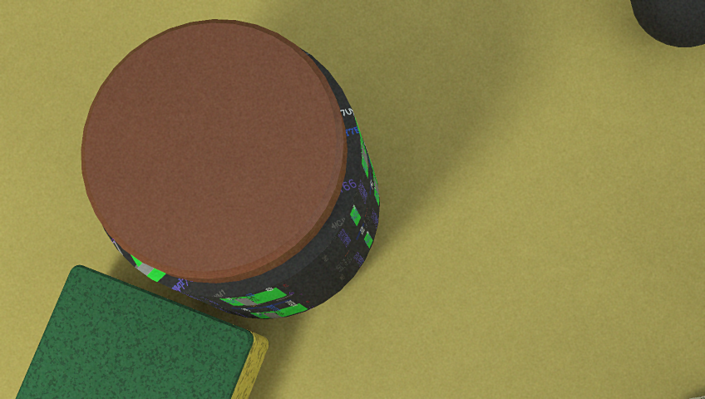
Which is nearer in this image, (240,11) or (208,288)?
(208,288)

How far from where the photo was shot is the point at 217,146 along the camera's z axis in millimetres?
326

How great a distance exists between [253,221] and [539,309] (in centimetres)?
14.2

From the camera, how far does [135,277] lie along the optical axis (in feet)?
1.410

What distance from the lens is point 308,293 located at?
378mm

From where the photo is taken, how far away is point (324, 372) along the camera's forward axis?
41.5cm

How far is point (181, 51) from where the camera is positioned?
333mm

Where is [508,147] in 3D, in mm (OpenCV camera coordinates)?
(62, -21, 425)

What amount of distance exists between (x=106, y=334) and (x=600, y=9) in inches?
9.18

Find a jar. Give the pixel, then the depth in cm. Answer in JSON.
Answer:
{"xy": [231, 169], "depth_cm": 32.4}

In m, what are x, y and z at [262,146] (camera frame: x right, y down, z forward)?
(-0.028, -0.016, 0.324)

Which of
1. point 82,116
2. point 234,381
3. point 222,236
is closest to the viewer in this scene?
point 222,236

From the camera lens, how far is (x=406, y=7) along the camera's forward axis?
44.1 cm

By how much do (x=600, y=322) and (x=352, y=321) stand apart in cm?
9.6

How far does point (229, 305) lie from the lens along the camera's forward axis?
365 millimetres

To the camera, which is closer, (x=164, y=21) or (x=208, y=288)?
(x=208, y=288)

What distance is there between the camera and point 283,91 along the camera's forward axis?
1.072ft

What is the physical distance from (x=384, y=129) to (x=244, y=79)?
0.113 meters
